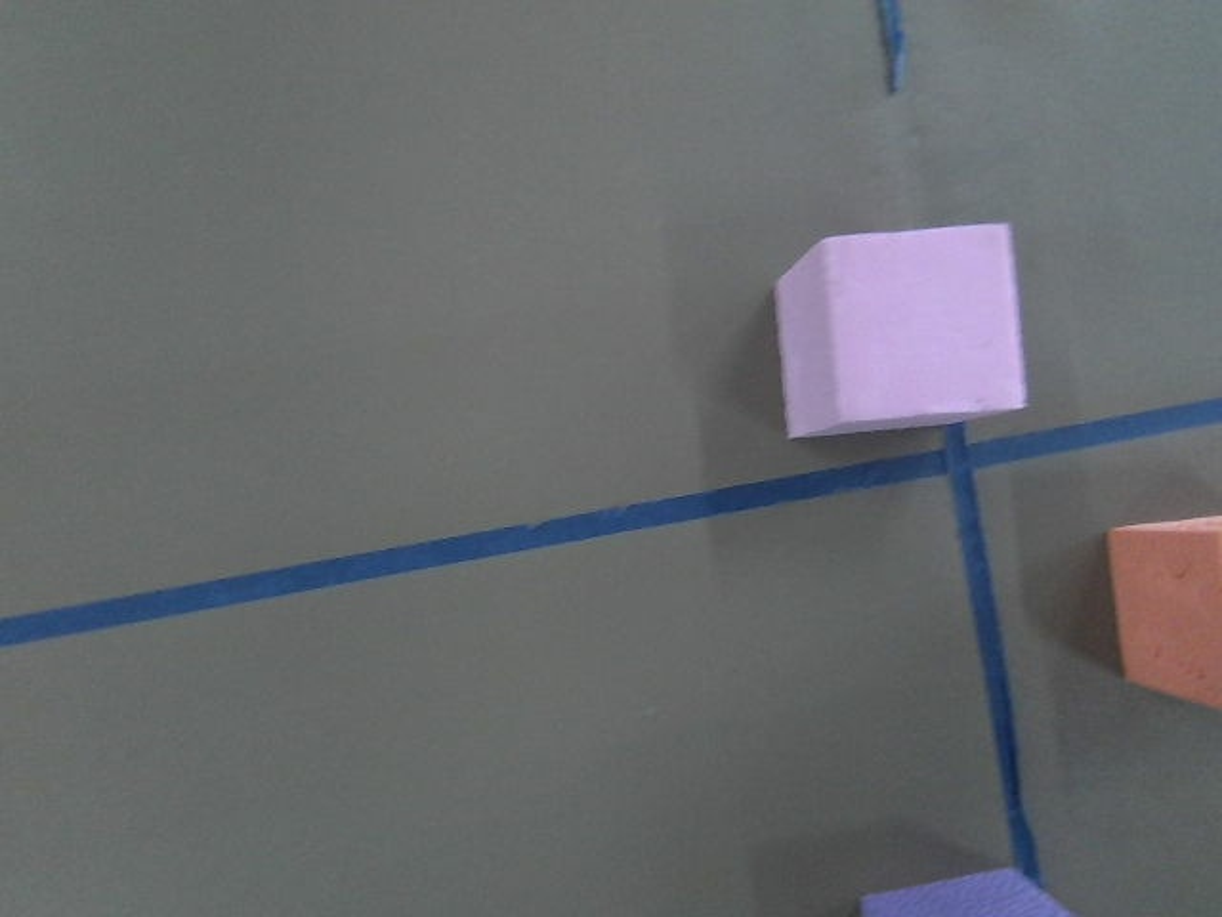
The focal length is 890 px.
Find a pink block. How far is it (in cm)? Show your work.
Position in the image: (902, 335)
Edge pixels: (779, 340), (1019, 319)
Apparent size = sqrt((1019 - 779)^2 + (340 - 319)^2) = 241 px
Physical size: about 8.3 cm
Distance = focal length * physical size / apparent size = 890 * 8.3 / 241 = 30.7 cm
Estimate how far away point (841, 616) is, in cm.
33.9
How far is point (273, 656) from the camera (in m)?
0.32
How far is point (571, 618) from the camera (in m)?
0.33
